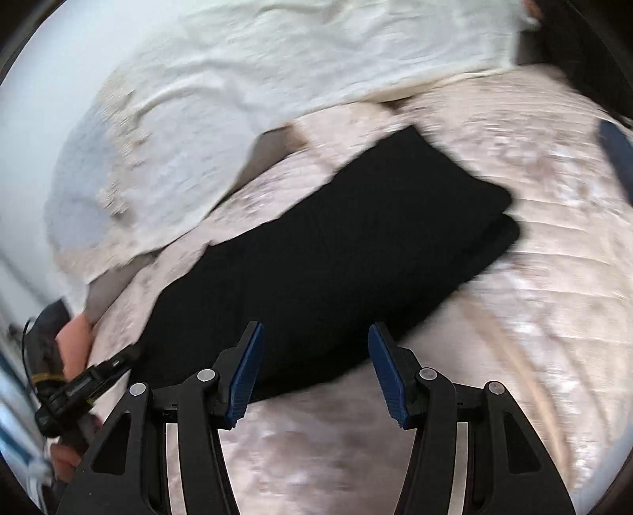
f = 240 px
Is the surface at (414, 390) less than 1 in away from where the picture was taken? no
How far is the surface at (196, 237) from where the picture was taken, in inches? 18.0 in
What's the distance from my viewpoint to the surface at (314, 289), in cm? 17.2 cm
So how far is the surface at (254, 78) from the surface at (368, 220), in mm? 408 mm
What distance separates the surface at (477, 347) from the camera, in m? 0.106 m
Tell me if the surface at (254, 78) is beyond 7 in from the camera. yes
